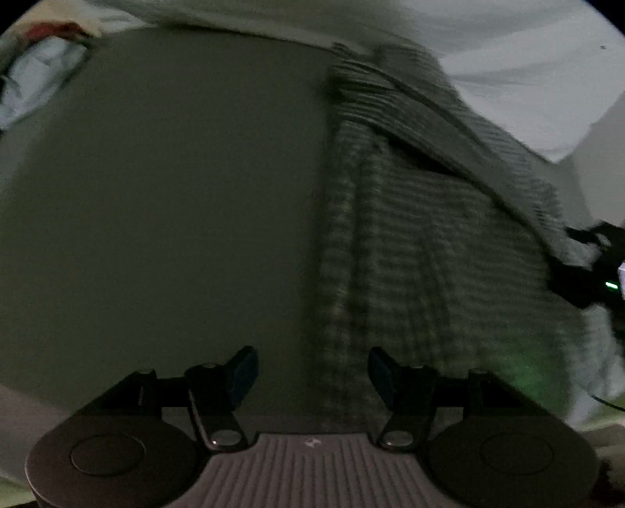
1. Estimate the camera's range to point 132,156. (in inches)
7 in
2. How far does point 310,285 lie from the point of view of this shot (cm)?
19 cm
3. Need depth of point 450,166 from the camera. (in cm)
26 cm
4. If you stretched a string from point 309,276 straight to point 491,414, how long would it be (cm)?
14 cm
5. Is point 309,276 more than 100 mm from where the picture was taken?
yes
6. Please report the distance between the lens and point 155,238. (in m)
0.17 m
